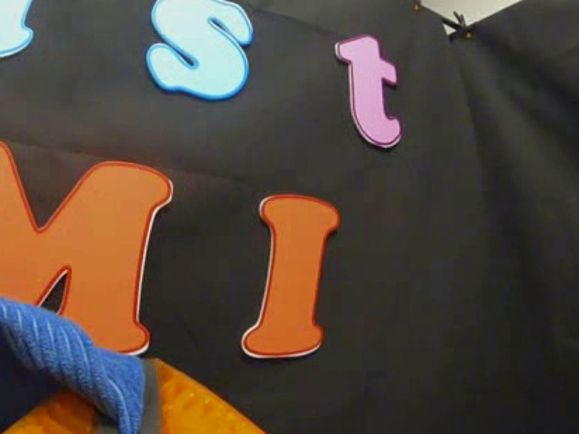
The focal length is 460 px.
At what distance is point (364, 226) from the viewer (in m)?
0.857

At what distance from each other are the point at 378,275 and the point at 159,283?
0.434 meters

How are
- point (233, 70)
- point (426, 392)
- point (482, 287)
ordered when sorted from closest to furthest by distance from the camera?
point (233, 70), point (426, 392), point (482, 287)

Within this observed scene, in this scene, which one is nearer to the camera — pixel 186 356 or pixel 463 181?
pixel 186 356

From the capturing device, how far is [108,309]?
0.560m

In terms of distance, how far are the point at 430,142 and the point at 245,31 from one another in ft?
1.767

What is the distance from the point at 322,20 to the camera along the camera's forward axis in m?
0.936

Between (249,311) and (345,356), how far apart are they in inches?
8.93

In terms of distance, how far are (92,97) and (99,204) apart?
0.616 feet

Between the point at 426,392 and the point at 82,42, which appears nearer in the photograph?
the point at 82,42

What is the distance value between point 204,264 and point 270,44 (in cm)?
49.4

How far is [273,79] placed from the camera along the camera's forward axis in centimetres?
80.3

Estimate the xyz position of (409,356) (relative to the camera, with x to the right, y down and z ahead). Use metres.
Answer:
(0.270, 0.321, 0.887)

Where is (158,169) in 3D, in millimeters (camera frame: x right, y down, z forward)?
(-191, -79, 635)

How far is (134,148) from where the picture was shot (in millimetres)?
619

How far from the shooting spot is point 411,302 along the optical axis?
906 mm

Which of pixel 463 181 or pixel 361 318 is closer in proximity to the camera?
pixel 361 318

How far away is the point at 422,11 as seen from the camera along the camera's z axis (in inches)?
49.16

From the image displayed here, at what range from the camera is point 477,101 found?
126.9 centimetres

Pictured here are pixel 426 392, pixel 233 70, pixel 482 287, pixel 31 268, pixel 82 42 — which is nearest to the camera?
pixel 31 268

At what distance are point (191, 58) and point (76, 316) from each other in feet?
1.656

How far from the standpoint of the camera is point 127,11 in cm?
65.8

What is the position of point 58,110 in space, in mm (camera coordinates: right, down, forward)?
(-325, -174, 564)
